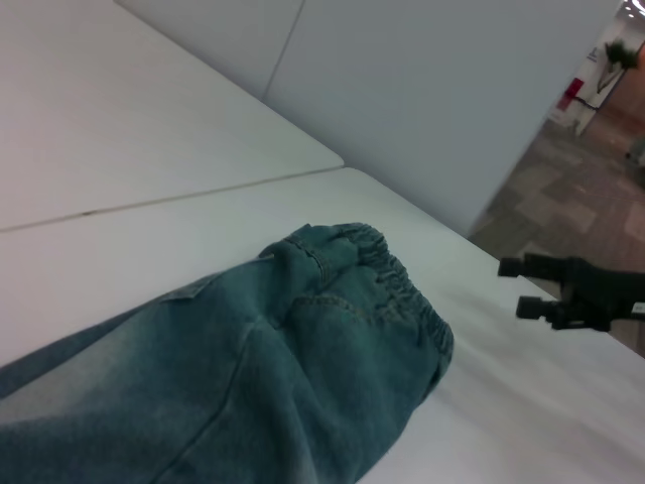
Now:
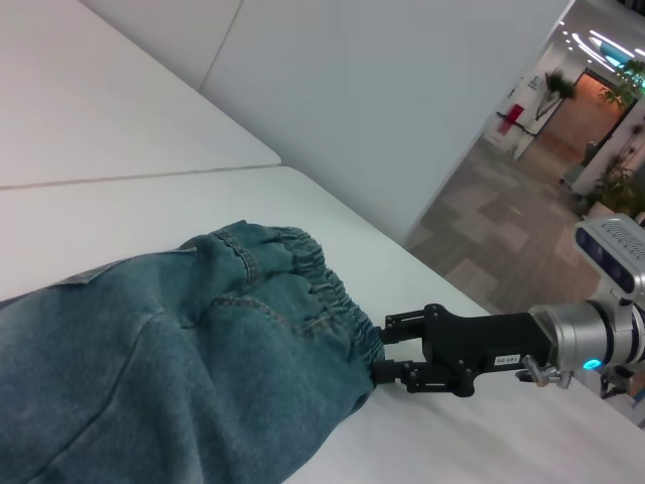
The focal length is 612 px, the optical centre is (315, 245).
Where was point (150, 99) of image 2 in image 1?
[219, 113]
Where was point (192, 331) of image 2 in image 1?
[281, 331]
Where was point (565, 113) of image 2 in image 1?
[628, 84]
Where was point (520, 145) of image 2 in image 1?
[582, 120]
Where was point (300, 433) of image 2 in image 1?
[390, 420]
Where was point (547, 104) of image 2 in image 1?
[609, 76]
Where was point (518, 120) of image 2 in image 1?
[578, 94]
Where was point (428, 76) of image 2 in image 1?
[486, 68]
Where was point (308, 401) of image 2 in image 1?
[394, 391]
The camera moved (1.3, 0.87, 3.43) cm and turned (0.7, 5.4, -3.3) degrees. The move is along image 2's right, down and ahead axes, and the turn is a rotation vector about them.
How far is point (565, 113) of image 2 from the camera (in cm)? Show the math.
In image 1: (628, 84)
Lens distortion: small
Corrected for the turn = (628, 84) rotated by (-0.7, -5.4, 3.3) degrees = (566, 114)
Disparity in x = 566 - 565 = 1 px, too small to triangulate
Depth by eye ≈ 567.5 cm
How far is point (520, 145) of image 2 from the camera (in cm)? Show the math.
In image 1: (582, 120)
Lens distortion: small
Corrected for the turn = (582, 120) rotated by (-0.7, -5.4, 3.3) degrees = (522, 145)
Disparity in x = 522 - 520 = 2 px, too small to triangulate
Depth by eye ≈ 584.8 cm
